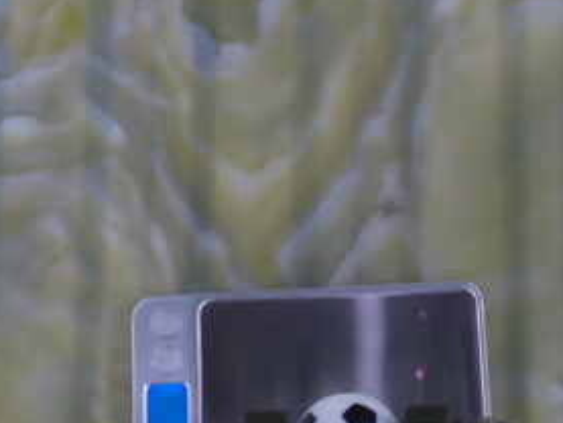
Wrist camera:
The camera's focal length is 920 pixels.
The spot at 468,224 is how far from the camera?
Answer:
It's 340 millimeters away.
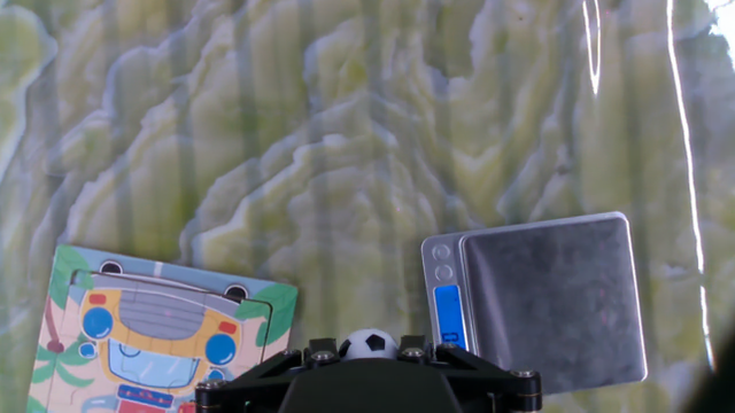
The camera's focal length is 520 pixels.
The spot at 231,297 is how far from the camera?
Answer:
It's 313 millimeters away.
